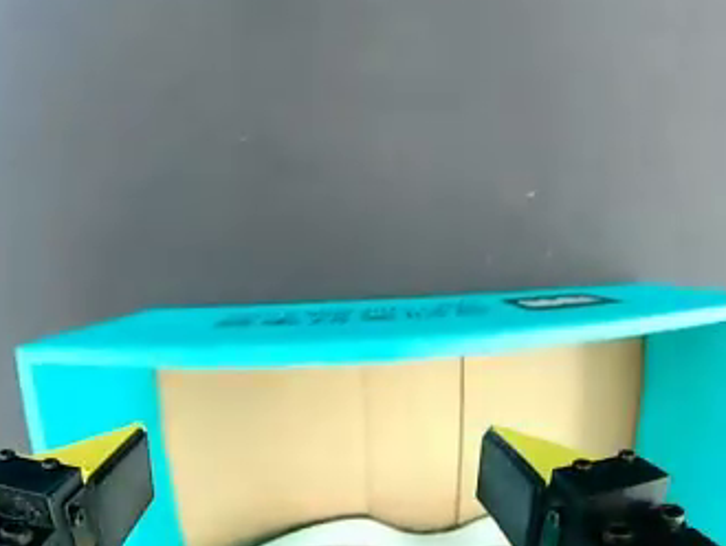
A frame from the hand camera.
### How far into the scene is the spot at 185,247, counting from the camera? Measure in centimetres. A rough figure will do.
approx. 30 centimetres

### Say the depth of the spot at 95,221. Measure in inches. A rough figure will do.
approx. 12 inches

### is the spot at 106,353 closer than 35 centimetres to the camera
yes

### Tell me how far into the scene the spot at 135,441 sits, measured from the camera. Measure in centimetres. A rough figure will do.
approx. 10 centimetres

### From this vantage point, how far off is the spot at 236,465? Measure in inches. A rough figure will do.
approx. 12 inches

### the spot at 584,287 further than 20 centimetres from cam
yes

